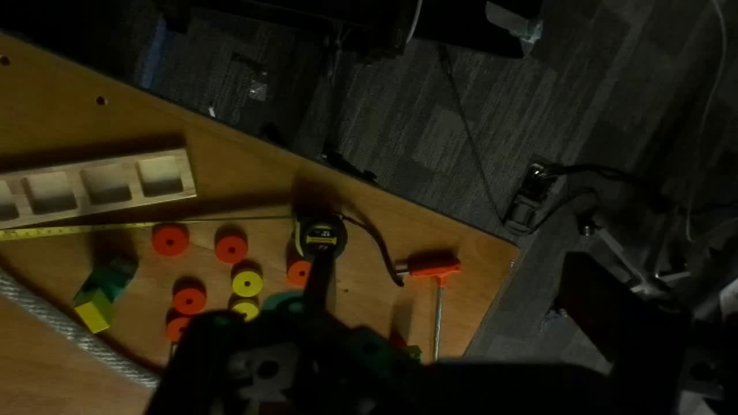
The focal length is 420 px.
Question: What's the distance from my viewpoint to the spot at 487,117? Tell me briefly.
Answer: Around 1.54 m.

Question: What's the distance from my viewpoint to the spot at 389,140? Tell me briefly.
Answer: Around 1.47 m.

Question: What's the distance from my viewpoint to the spot at 351,233? Tell me briefly.
Answer: Around 0.54 m.

Question: What's the distance from my viewpoint to the spot at 507,325? Tell me briefly.
Answer: Around 1.88 m.

Question: What's the distance from my viewpoint to the spot at 300,127? Tell me briefly.
Answer: Around 1.37 m.

Question: What's the distance from my viewpoint to the spot at 373,304? Tell me briefly.
Answer: Around 0.58 m.

Question: Tell me if the spot at 341,268 is beyond 1 m from the camera. Reply YES or NO.
Answer: NO

